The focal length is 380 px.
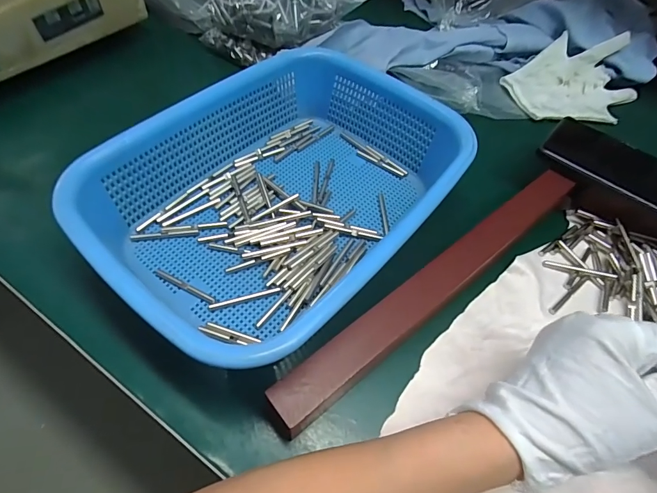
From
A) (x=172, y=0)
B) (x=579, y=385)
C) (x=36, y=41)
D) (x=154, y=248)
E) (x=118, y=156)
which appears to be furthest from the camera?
(x=172, y=0)

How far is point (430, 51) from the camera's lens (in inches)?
17.91

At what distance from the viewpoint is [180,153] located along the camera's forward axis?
317mm

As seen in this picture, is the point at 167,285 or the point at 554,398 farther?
the point at 167,285

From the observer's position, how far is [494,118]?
1.446 ft

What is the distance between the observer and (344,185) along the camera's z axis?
36.2 cm

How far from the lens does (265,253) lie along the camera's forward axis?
0.995 feet

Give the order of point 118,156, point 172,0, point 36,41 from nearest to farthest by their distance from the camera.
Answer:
point 118,156 → point 36,41 → point 172,0

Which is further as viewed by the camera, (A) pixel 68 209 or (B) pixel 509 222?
(B) pixel 509 222

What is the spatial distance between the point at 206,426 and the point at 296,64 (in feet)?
1.030

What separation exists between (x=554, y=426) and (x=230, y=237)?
248 millimetres

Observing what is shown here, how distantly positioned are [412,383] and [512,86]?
0.394 m

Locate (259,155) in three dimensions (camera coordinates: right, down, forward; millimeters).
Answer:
(-69, -89, 369)

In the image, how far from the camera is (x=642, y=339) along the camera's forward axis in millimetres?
193

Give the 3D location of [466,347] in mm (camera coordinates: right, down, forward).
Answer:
(102, 75, 283)

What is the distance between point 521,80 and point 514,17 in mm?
119

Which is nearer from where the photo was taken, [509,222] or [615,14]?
[509,222]

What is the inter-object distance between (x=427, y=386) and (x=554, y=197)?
0.675ft

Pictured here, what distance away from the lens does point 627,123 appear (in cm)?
58.7

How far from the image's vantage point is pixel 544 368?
0.671 feet

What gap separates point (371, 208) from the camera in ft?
1.145

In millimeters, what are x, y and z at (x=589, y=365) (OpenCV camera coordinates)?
(128, 58, 191)
